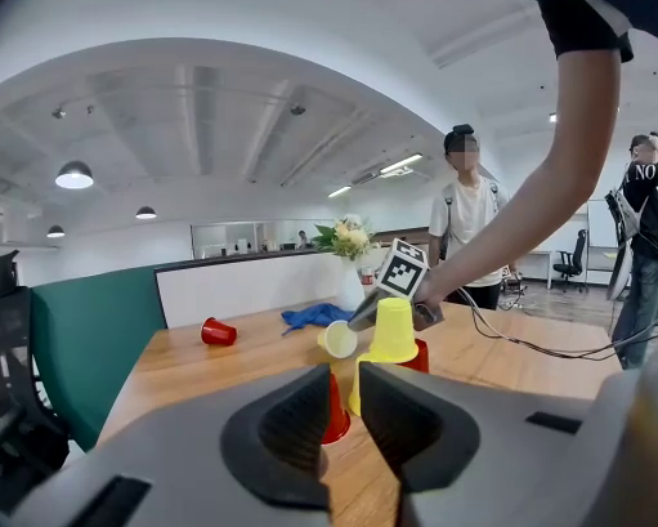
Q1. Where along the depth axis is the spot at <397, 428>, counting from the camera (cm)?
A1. 6.6 cm

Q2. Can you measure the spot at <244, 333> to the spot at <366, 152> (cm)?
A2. 473.2 cm

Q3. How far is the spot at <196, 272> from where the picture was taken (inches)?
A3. 24.6 in

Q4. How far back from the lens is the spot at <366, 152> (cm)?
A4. 417.2 cm

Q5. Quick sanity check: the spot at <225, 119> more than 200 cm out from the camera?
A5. yep

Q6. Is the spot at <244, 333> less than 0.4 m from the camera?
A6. nope

